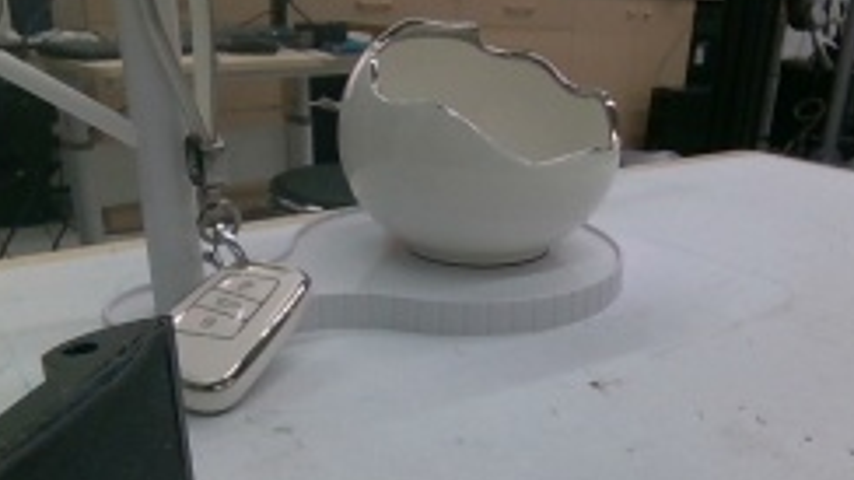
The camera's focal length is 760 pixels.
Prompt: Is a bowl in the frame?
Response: yes

